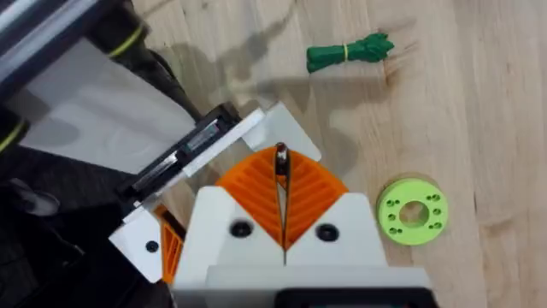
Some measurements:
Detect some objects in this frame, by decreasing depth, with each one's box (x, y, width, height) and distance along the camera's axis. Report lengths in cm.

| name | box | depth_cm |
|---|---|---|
| lime green plastic ring | [377, 178, 71, 68] | 40.5 |
| green bundle | [307, 33, 87, 41] | 36.8 |

